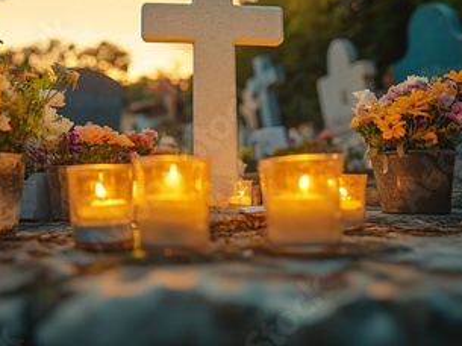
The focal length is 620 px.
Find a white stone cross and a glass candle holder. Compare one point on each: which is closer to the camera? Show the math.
White stone cross: pixel (212, 58), depth ≈ 93.7 cm
Glass candle holder: pixel (302, 201), depth ≈ 56.5 cm
Compare the depths: 56.5 < 93.7
Closer to the camera: glass candle holder
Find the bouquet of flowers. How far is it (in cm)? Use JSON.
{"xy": [5, 100], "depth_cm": 73.0}
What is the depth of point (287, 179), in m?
0.587
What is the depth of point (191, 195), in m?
0.569
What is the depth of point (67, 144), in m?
0.962
